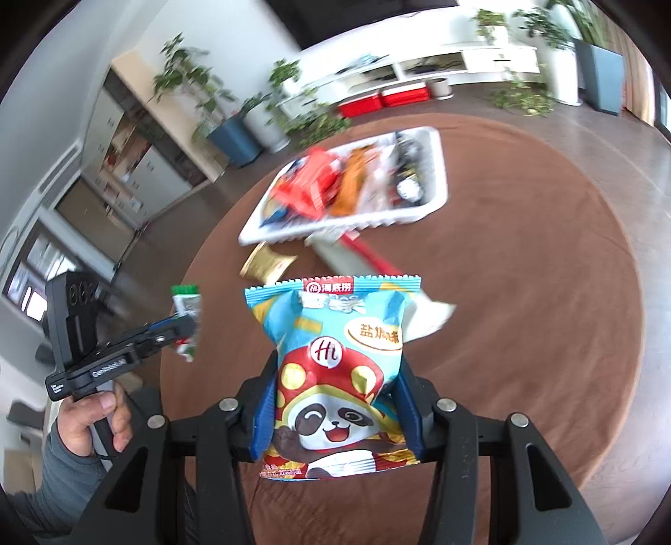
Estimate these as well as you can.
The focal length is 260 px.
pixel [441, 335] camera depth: 19.1 cm
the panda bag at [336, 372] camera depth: 8.7 cm
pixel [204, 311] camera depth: 36.2 cm
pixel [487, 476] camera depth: 11.7 cm
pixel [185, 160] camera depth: 257.2 cm
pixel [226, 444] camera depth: 5.6 cm
